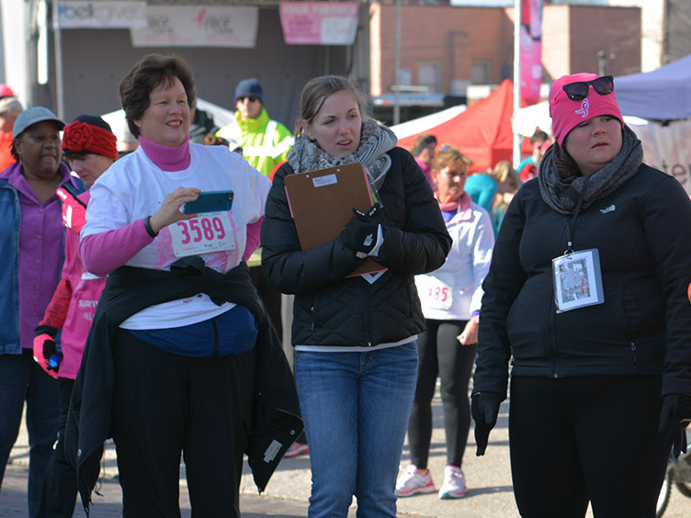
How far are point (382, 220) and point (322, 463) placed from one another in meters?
0.88

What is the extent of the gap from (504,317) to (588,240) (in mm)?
442

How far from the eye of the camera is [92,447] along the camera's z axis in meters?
4.50

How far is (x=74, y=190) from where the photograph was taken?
6064 mm

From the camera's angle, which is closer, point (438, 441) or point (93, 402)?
point (93, 402)

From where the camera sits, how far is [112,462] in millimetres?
9510

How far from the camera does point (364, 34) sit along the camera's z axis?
1416 inches

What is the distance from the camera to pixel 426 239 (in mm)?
4683

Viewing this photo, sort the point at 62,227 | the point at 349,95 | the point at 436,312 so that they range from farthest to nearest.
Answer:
the point at 436,312 > the point at 62,227 > the point at 349,95

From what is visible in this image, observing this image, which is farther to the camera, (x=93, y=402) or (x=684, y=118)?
(x=684, y=118)

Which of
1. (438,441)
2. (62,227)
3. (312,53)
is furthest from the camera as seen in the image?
(312,53)

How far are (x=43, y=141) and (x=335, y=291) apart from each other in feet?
7.16

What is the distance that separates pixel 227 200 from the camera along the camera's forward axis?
4.52 meters

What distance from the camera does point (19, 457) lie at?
31.7ft

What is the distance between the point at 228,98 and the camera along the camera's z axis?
41132 millimetres

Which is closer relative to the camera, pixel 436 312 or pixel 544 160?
pixel 544 160

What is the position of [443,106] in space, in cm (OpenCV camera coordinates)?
(361, -565, 4813)

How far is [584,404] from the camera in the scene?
415cm

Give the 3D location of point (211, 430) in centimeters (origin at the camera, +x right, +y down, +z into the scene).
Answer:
(-47, 60, 460)

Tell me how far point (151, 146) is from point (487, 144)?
15606 millimetres

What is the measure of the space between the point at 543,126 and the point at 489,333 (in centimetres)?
1145

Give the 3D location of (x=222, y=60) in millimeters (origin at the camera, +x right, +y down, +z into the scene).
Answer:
(-3769, -6121, 40339)

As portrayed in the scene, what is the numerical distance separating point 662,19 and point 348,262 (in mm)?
50419
